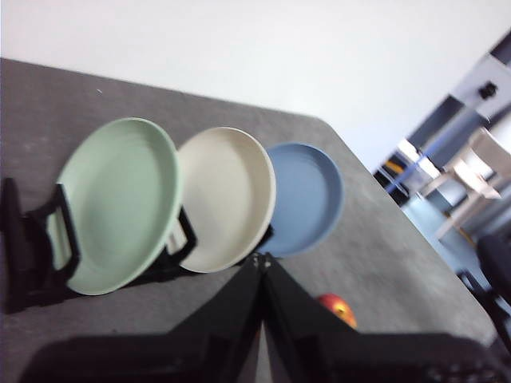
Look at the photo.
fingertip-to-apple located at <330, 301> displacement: Right 10.3 centimeters / down 26.9 centimeters / forward 33.3 centimeters.
